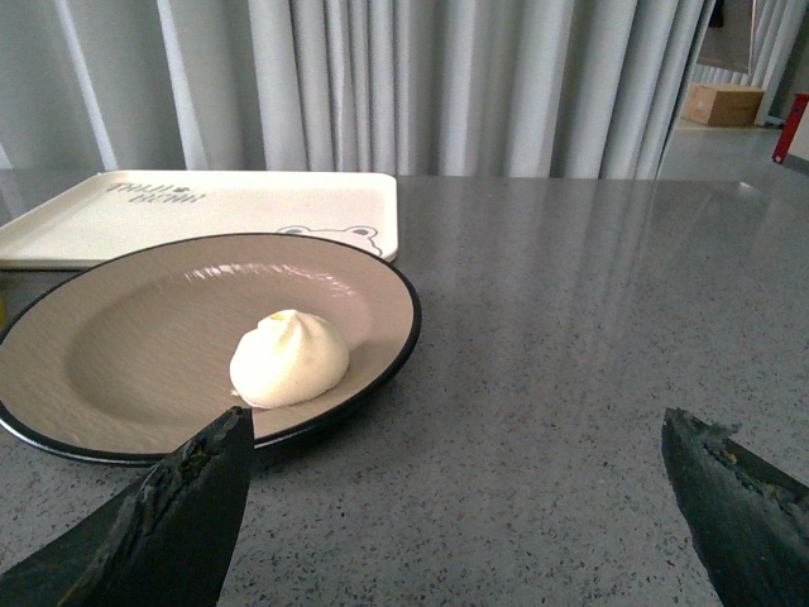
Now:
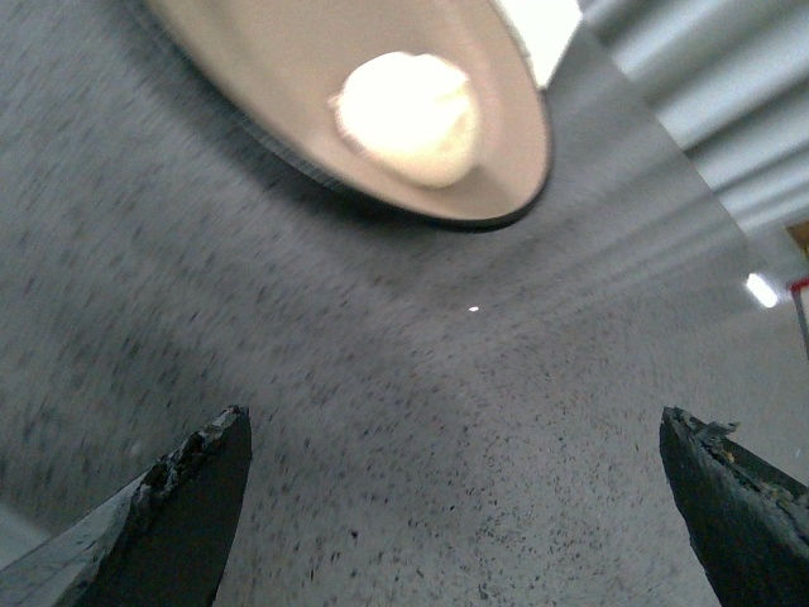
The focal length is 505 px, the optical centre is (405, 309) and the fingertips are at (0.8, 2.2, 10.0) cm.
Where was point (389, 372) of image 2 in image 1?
[412, 534]
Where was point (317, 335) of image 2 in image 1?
[335, 554]
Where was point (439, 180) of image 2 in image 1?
[332, 377]
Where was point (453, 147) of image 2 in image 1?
[315, 354]
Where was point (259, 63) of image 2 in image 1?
[174, 416]
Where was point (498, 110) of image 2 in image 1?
[357, 297]
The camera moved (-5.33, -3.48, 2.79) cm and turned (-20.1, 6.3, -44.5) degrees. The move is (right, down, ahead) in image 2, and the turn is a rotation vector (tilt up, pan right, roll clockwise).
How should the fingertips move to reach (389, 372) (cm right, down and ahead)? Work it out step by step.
In image 1: (412, 534)
Lens distortion: small
With the camera's turn undone = (412, 534) rotated by (20.1, -6.3, 44.5) degrees = (275, 287)
Parallax in x = 275 - 389 = -114 px
Pixels from centre = 275 - 405 = -130 px
Depth = (focal length * move right - pixels from centre * move ahead) / parallax = (505 * (-5.33) - (-130) * 2.79) / (-114) = (-2691.65 - (-362.7)) / (-114) = -2328.95 / (-114) = 20.4 cm
Right of the camera = (x - centre x) * depth / focal length = (389 - 405) * 20.4 / 505 = -0.6 cm
Down from the camera = (y - centre y) * depth / focal length = (372 - 309) * 20.4 / 505 = 2.5 cm
From the fingertips = (right, down, depth) - fingertips = (-0.6, 2.5, 20.4) - (0.8, 2.2, 10.0) = (-1.4, 0.3, 10.4) cm
Would the fingertips close on that exact spot? no
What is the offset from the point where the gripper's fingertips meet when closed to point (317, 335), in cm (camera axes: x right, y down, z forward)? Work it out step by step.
In image 1: (335, 554)
Lens distortion: small
With the camera's turn undone = (335, 554) rotated by (20.1, -6.3, 44.5) degrees = (206, 249)
Parallax in x = 206 - 317 = -111 px
Pixels from centre = 206 - 405 = -199 px
Depth = (focal length * move right - pixels from centre * move ahead) / parallax = (505 * (-5.33) - (-199) * 2.79) / (-111) = (-2691.65 - (-555.21)) / (-111) = -2136.44 / (-111) = 19.2 cm
Right of the camera = (x - centre x) * depth / focal length = (317 - 405) * 19.2 / 505 = -3.3 cm
Down from the camera = (y - centre y) * depth / focal length = (335 - 309) * 19.2 / 505 = 1.0 cm
From the fingertips = (right, down, depth) - fingertips = (-3.3, 1.0, 19.2) - (0.8, 2.2, 10.0) = (-4.1, -1.2, 9.2) cm
Would the fingertips close on that exact spot? no
